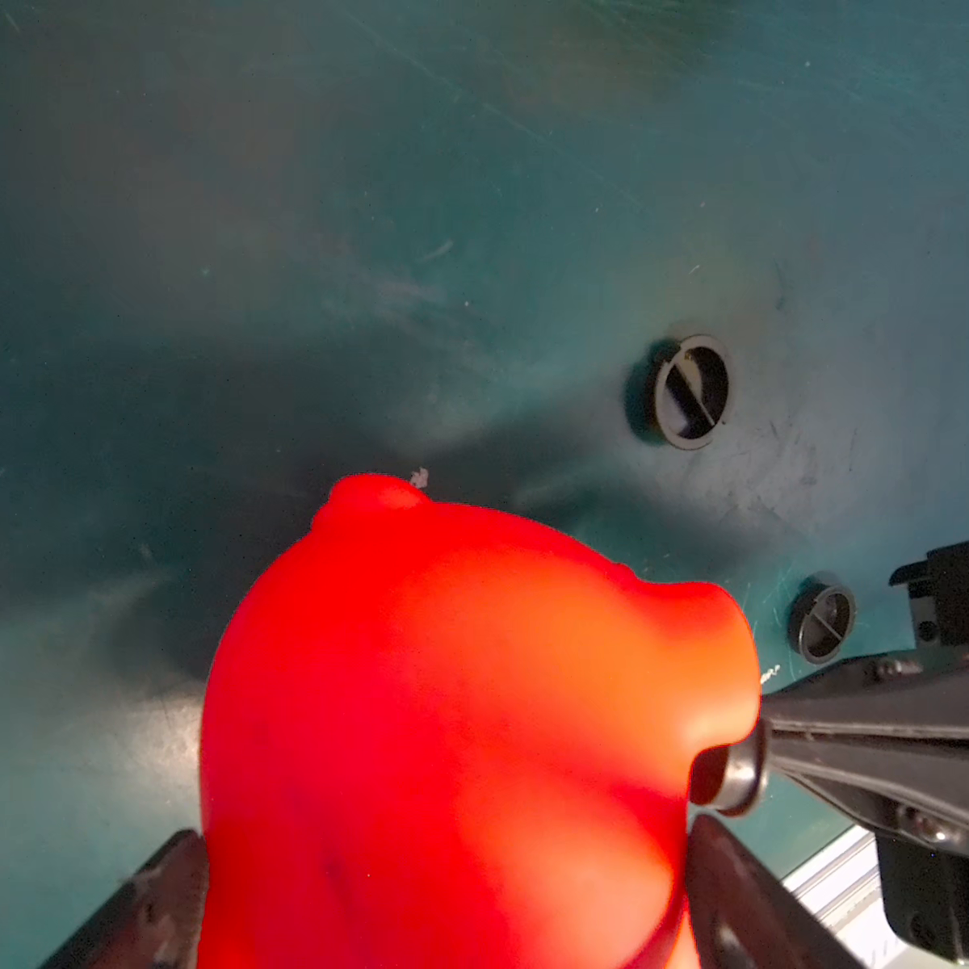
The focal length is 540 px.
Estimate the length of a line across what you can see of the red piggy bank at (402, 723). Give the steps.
True size ≈ 10.3 cm
Opposite edges: (204, 721), (751, 727)
Apparent size = √((751 - 204)² + (727 - 721)²) = 547 px
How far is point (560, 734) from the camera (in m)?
0.087
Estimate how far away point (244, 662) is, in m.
0.098
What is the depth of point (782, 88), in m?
0.174
